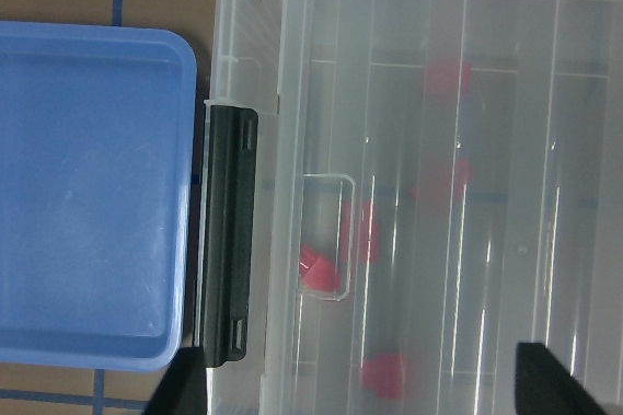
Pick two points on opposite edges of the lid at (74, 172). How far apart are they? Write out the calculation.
Real size ≈ 33.3 cm
Edges: (66, 365), (81, 26)
Apparent size = √((81 - 66)² + (365 - 26)²) = 339 px
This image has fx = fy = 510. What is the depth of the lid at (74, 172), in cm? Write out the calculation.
Depth = focal length × real size / apparent size = 510 × 33.3 / 339 = 50.1 cm
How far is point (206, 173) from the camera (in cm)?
34.0
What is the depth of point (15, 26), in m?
0.491
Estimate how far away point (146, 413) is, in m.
0.112
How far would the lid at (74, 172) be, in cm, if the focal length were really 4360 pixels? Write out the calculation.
Depth = focal length × real size / apparent size = 4360 × 33.3 / 339 = 428.3 cm
